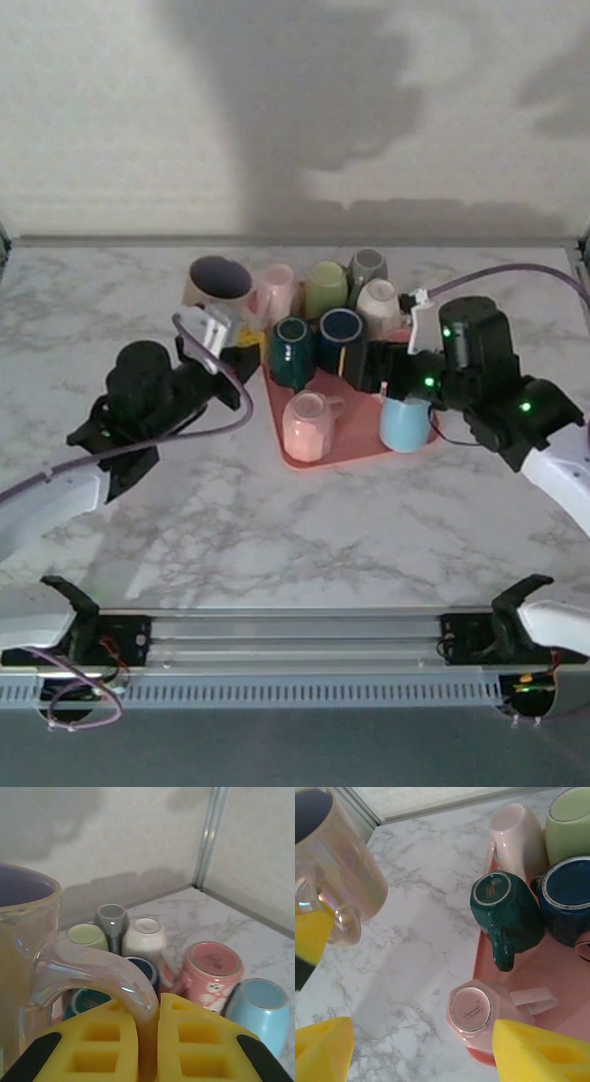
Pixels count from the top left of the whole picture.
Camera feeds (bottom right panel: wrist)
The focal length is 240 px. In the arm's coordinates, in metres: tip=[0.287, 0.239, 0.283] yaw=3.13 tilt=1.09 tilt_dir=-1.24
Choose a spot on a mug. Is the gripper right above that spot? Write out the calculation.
Mug: at (318, 855)
Going straight down, the gripper lands at: (546, 1068)
Gap right in the picture ≈ -0.082 m
Gap up in the picture ≈ 0.131 m
Picture right, in the arm's axes = (cos(yaw), sin(yaw)) = (cos(3.13), sin(3.13)) = (-1.000, 0.012)
Picture up, in the arm's axes = (-sin(yaw), cos(yaw)) = (-0.012, -1.000)
Move = gap right × picture right + gap up × picture up = -0.082 × (-1.000, 0.012) + 0.131 × (-0.012, -1.000) = (0.080, -0.132) m
Goal = tip + move = (0.287, 0.239) + (0.080, -0.132) = (0.367, 0.107) m
Distance to move = √(0.080² + (-0.132)²) = 0.154 m
Lined up (within 0.02 m)? 0.154 ≥ 0.02, so no
